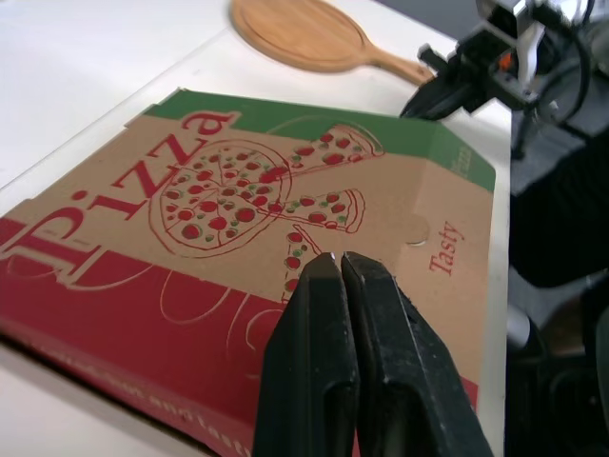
The spot at (19, 186) is at a depth of 9.3 inches.
Of the spot at (183, 199) and the spot at (111, 153), the camera is farther from the spot at (111, 153).
In this image, the depth of the spot at (288, 224) is roughly 6.3 inches.
Looking through the camera, the spot at (9, 334) is about 6.5 inches away.
Along the camera's viewing axis, the spot at (269, 212) is 6.5 inches out.
